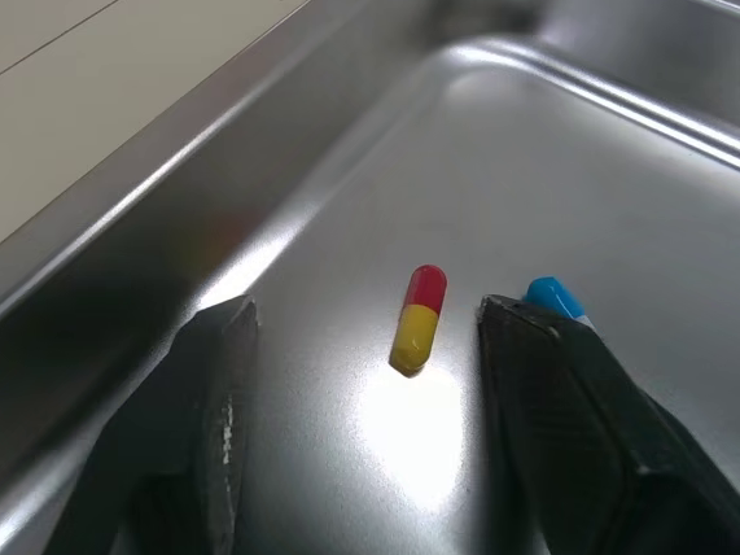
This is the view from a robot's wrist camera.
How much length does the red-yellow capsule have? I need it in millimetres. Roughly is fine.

23

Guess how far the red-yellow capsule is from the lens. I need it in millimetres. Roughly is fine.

105

